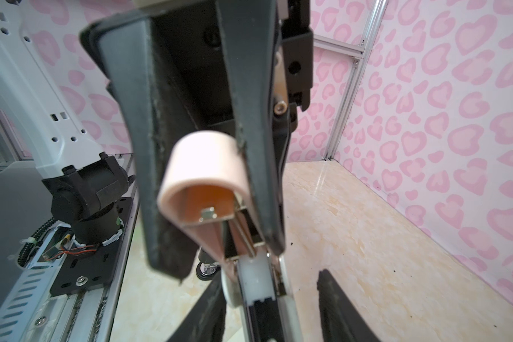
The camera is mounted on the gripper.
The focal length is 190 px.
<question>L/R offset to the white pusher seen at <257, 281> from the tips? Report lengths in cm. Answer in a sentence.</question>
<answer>Measured left/right from the fingertips, the white pusher seen at <257, 281> sits 0.5 cm to the left.</answer>
